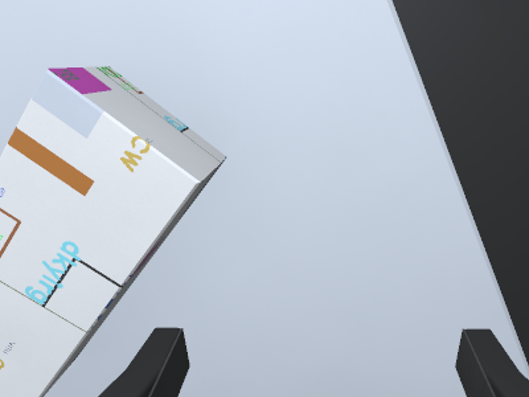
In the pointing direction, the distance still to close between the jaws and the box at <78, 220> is 1.0 cm.
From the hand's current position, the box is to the left.
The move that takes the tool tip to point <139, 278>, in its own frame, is 8.6 cm to the left, 0.1 cm up and 4.5 cm forward.
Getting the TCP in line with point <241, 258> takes 3.7 cm to the left and 1.1 cm up.
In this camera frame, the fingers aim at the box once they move up.
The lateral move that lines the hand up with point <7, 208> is 10.6 cm to the left.
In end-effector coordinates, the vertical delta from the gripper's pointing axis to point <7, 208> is 5.2 cm up.
